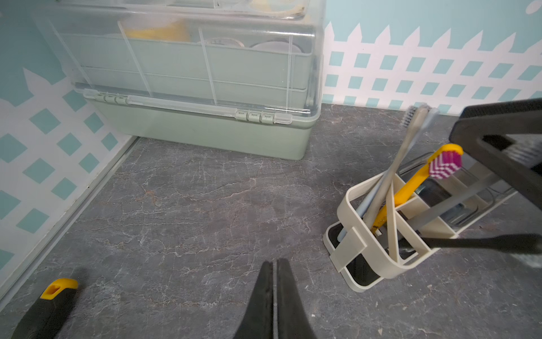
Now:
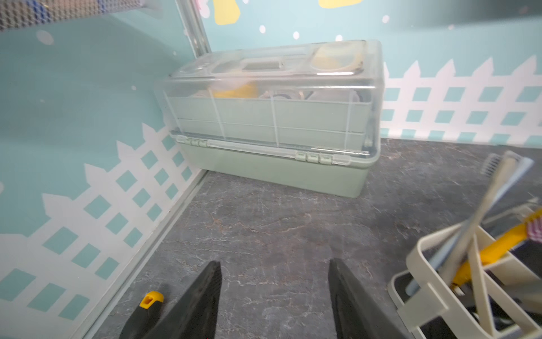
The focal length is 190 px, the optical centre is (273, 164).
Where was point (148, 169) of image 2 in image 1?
[45, 133]
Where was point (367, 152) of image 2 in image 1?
[308, 111]
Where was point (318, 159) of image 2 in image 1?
[260, 118]
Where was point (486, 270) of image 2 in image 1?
[397, 210]
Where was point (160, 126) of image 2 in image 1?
[57, 77]
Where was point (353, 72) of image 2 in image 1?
[293, 17]
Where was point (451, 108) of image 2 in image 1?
[385, 76]
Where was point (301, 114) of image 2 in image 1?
[238, 64]
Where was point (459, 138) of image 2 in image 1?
[390, 105]
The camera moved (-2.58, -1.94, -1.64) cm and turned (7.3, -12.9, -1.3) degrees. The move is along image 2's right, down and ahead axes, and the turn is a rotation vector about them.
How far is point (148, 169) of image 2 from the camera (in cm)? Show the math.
In image 1: (45, 133)
Lens distortion: small
Corrected for the turn = (45, 133) rotated by (-7.3, 12.9, 1.3) degrees = (130, 157)
Disparity in x = 130 - 148 = -18 px
Pixels from centre = 130 - 273 = -143 px
Depth = (focal length × move right - pixels from centre × move ahead) / disparity = (190 × (-2.58) - (-143) × (-1.64)) / (-18) = (-490.2 - 234.52) / (-18) = -724.72 / (-18) = 40.3 cm
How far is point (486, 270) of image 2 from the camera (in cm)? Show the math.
In image 1: (397, 210)
Lens distortion: small, but non-square pixels can throw off triangulation
Depth by eye ≈ 17.1 cm
